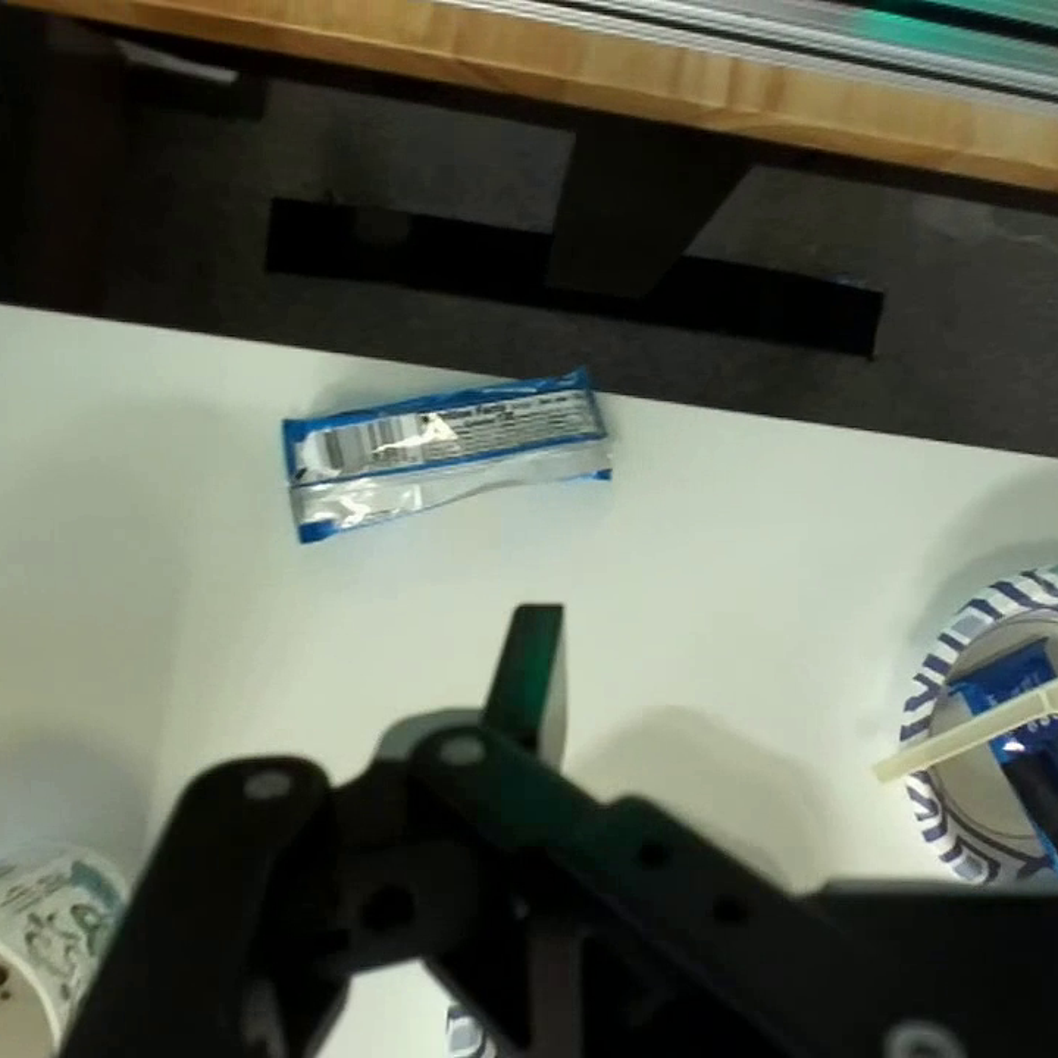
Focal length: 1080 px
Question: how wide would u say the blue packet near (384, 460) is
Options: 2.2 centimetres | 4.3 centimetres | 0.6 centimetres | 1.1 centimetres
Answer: 4.3 centimetres

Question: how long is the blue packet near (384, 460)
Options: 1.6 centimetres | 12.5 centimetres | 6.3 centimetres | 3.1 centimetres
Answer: 12.5 centimetres

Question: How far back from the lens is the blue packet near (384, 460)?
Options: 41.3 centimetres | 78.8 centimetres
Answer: 41.3 centimetres

